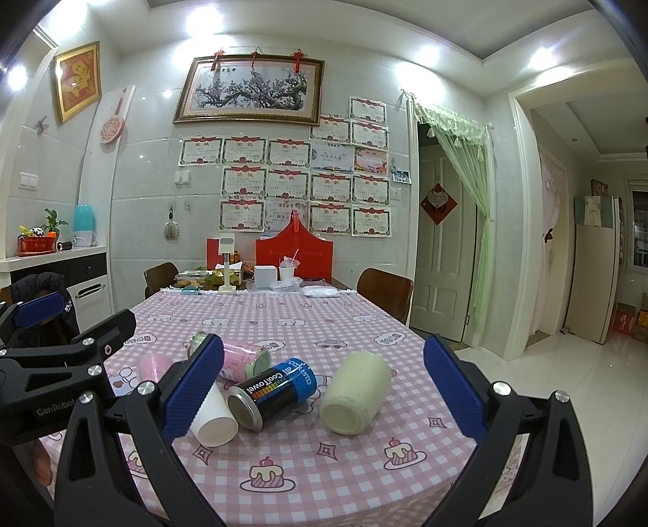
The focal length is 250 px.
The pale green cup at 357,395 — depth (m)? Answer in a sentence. I'd say 0.26 m.
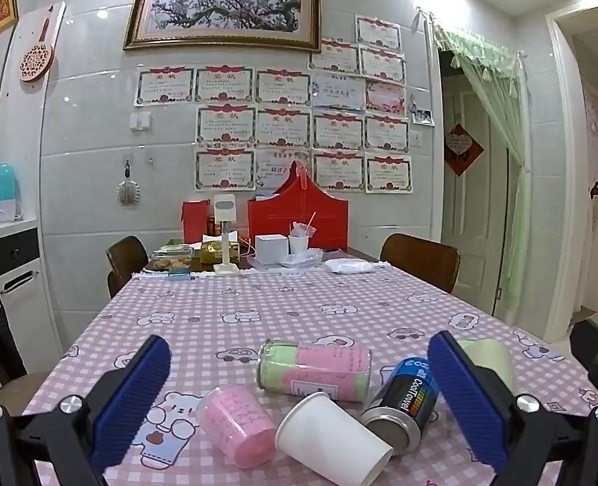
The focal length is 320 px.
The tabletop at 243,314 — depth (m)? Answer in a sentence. I'd say 0.64 m.
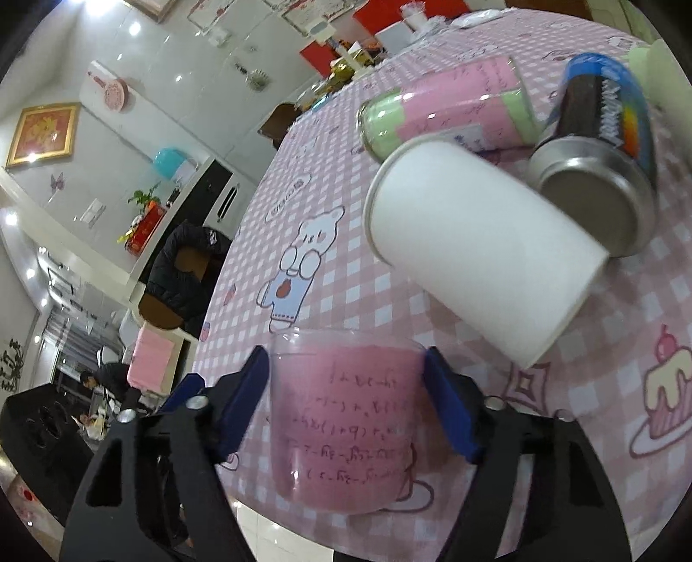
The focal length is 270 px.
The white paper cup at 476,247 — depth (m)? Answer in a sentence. I'd say 0.08 m.
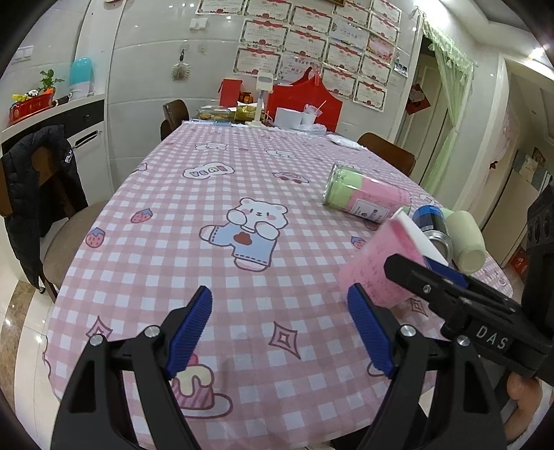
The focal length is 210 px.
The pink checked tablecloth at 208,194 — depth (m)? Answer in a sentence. I'd say 0.29 m.
